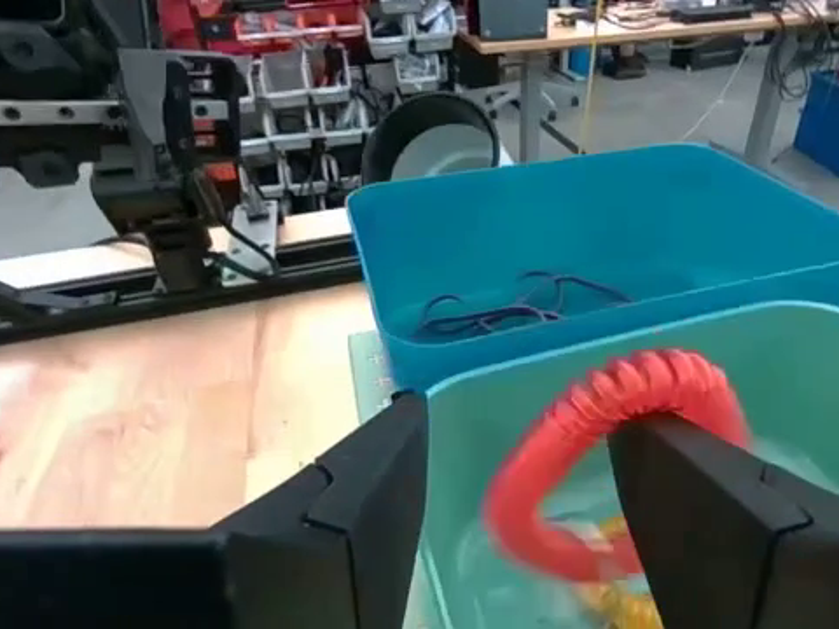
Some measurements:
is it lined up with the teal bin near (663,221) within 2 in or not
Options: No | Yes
No
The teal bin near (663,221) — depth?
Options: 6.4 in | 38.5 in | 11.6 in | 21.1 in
11.6 in
